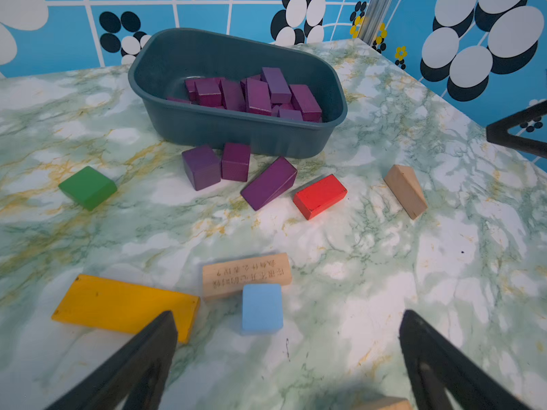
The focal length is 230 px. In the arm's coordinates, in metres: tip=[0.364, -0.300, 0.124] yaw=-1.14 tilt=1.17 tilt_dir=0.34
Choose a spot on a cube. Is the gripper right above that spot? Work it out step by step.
Cube: pixel (262, 312)
Where the gripper would land: (255, 356)
Offset right in the image ~ 0.001 m
Offset up in the image ~ 0.024 m
Image right, in the arm's axes = (cos(yaw), sin(yaw)) = (cos(-1.14), sin(-1.14)) = (0.418, -0.909)
Image up, in the arm's axes = (-sin(yaw), cos(yaw)) = (0.909, 0.418)
Move = offset right * image right + offset up * image up = 0.001 * (0.418, -0.909) + 0.024 * (0.909, 0.418) = (0.022, 0.009) m
Goal = tip + move = (0.364, -0.300) + (0.022, 0.009) = (0.386, -0.291) m
Length of the move = sqrt(0.022**2 + 0.009**2) = 0.024 m
Lined up (within 0.02 m)? 0.024 >= 0.02, so no
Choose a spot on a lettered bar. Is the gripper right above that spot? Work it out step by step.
Lettered bar: pixel (246, 274)
Where the gripper would land: (255, 356)
Offset right in the image ~ -0.013 m
Offset up in the image ~ 0.053 m
Image right, in the arm's axes = (cos(yaw), sin(yaw)) = (cos(-1.14), sin(-1.14)) = (0.418, -0.909)
Image up, in the arm's axes = (-sin(yaw), cos(yaw)) = (0.909, 0.418)
Move = offset right * image right + offset up * image up = -0.013 * (0.418, -0.909) + 0.053 * (0.909, 0.418) = (0.043, 0.034) m
Goal = tip + move = (0.364, -0.300) + (0.043, 0.034) = (0.407, -0.266) m
Length of the move = sqrt(0.043**2 + 0.034**2) = 0.055 m
Lined up (within 0.02 m)? 0.055 >= 0.02, so no
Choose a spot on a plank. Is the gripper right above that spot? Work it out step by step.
Plank: pixel (115, 304)
Where the gripper would land: (255, 356)
Offset right in the image ~ -0.105 m
Offset up in the image ~ 0.025 m
Image right, in the arm's axes = (cos(yaw), sin(yaw)) = (cos(-1.14), sin(-1.14)) = (0.418, -0.909)
Image up, in the arm's axes = (-sin(yaw), cos(yaw)) = (0.909, 0.418)
Move = offset right * image right + offset up * image up = -0.105 * (0.418, -0.909) + 0.025 * (0.909, 0.418) = (-0.021, 0.106) m
Goal = tip + move = (0.364, -0.300) + (-0.021, 0.106) = (0.343, -0.194) m
Length of the move = sqrt((-0.021)**2 + 0.106**2) = 0.108 m
Lined up (within 0.02 m)? 0.108 >= 0.02, so no
